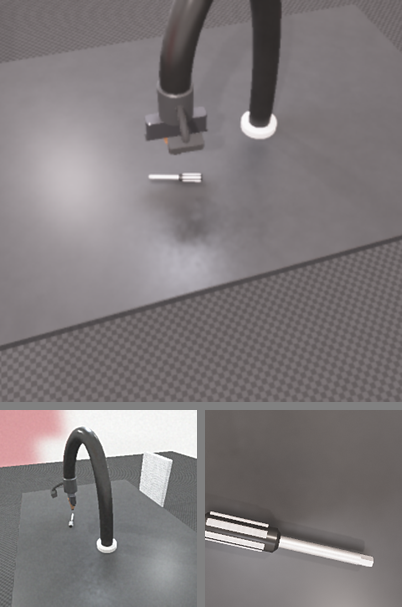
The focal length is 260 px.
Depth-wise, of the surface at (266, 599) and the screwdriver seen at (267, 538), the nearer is the screwdriver seen at (267, 538).
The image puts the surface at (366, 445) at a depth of 18cm.
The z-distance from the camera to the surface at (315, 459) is 18cm.
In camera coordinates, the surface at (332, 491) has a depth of 19cm.
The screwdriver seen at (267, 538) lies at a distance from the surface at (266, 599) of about 6cm.
